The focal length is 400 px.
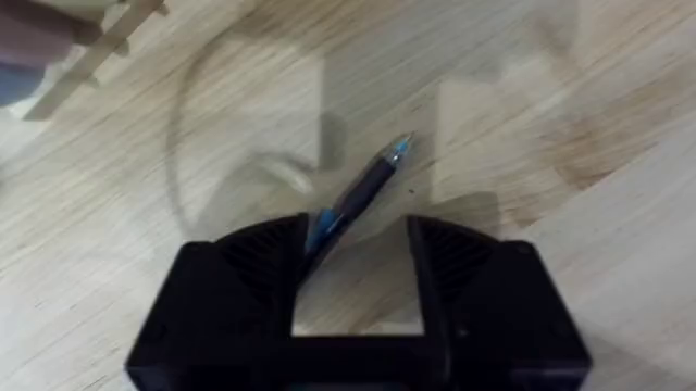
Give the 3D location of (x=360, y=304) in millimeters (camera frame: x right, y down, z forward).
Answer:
(4, 63, 218)

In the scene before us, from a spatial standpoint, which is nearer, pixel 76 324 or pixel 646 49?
pixel 646 49

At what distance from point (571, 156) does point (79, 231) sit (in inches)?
10.27

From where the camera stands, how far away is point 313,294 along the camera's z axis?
0.712 ft

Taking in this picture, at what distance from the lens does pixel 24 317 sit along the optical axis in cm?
22.2

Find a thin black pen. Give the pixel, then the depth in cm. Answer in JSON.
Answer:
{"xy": [353, 201], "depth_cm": 20.2}

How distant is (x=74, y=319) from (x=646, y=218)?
12.37 inches

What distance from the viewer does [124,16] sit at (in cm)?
18.7

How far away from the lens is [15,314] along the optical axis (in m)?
0.222

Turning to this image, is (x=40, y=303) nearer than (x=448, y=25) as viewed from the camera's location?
No

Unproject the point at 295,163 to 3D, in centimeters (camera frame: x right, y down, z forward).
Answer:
(-3.0, -1.4, 20.6)

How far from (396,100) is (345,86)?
2.7 cm

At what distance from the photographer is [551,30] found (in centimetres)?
19.3

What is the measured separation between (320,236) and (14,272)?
0.558 feet

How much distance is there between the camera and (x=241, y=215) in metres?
0.211

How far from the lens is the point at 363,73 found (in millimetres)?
198

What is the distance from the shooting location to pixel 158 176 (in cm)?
20.8
